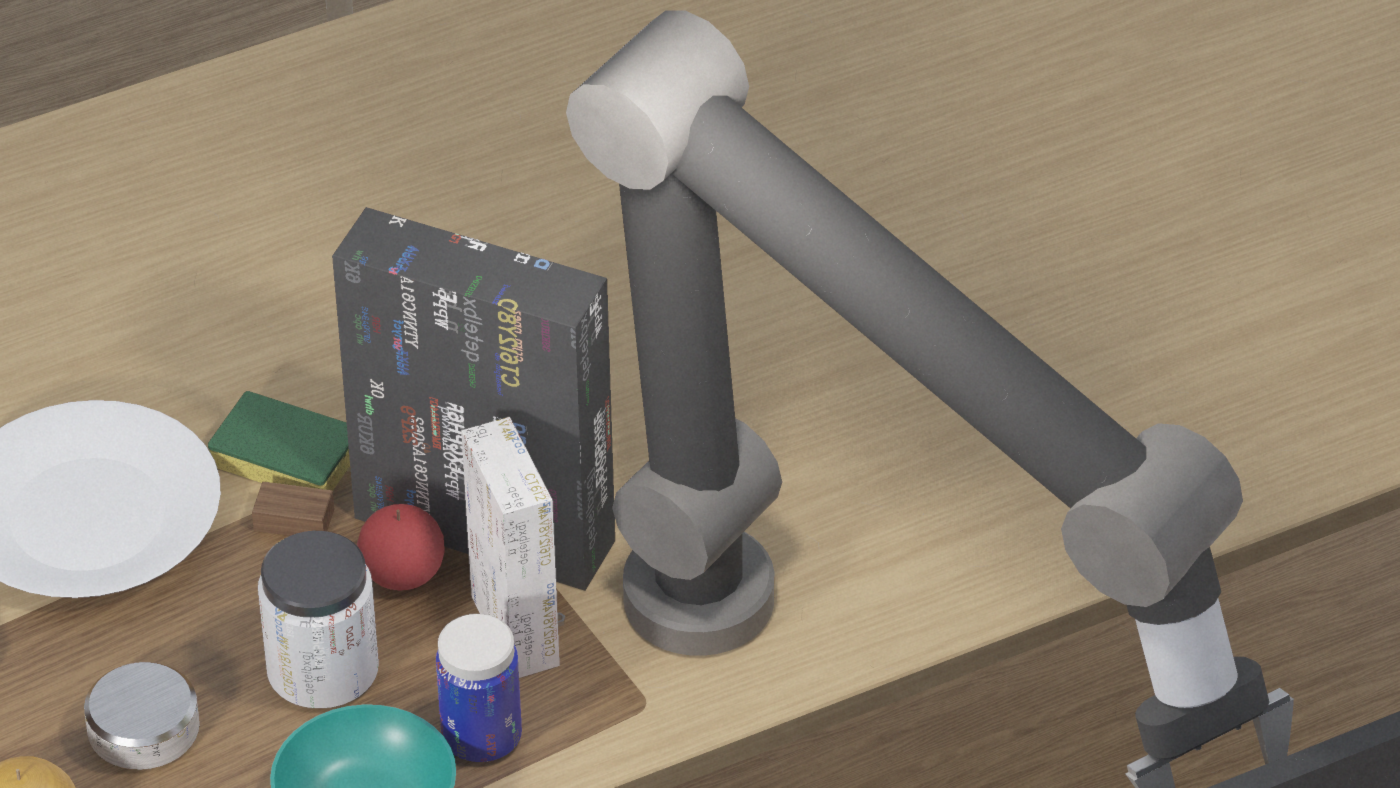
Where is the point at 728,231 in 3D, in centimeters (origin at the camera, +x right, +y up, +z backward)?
(2.4, 13.6, -415.2)

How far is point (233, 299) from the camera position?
4.100 m

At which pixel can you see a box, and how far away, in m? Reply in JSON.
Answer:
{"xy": [511, 541], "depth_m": 3.694}

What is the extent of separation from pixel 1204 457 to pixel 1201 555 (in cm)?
6.9

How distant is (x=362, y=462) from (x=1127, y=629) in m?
1.052

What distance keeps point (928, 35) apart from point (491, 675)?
0.904 m

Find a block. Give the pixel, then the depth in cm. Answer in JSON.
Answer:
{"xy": [292, 509], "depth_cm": 390.0}

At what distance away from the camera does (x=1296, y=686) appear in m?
4.615

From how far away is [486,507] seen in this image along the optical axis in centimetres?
372.0

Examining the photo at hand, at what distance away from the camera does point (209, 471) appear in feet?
12.900

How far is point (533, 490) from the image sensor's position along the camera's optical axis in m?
3.686

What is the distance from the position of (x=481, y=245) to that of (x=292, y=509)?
12.26 inches

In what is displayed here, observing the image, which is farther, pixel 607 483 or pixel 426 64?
pixel 426 64

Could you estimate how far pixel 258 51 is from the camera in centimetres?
431.7

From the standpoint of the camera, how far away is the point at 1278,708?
3.580 metres

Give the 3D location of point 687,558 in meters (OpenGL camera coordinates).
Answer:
(-0.009, -0.124, -3.742)

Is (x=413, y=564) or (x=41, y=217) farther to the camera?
(x=41, y=217)

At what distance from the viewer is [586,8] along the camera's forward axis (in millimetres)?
4353

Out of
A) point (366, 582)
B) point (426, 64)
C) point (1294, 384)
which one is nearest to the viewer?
point (366, 582)
